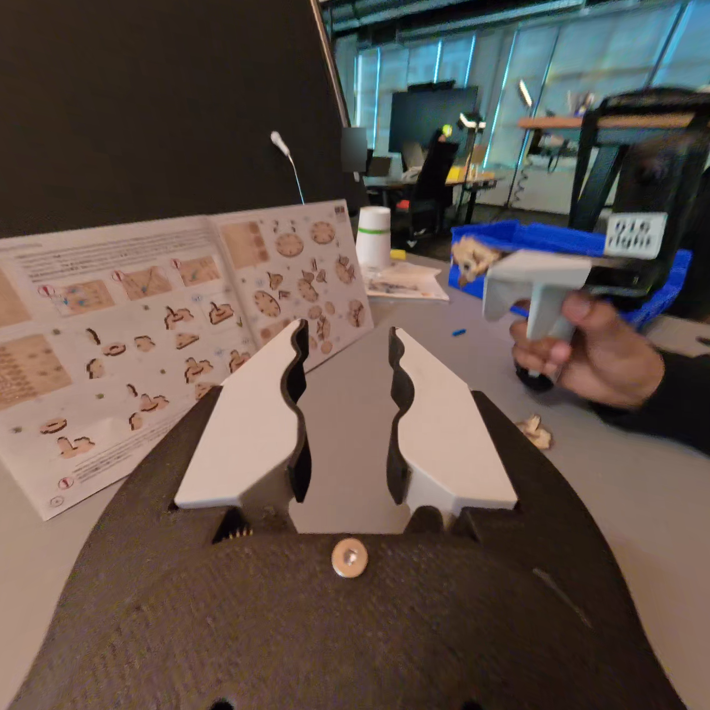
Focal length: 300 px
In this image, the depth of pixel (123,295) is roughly 217 mm.
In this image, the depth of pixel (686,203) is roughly 213 mm.
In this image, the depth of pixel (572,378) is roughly 269 mm.
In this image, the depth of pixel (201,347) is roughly 257 mm.
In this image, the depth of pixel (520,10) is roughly 4297 mm.
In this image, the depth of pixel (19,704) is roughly 39 mm.
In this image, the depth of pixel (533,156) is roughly 1564 mm.
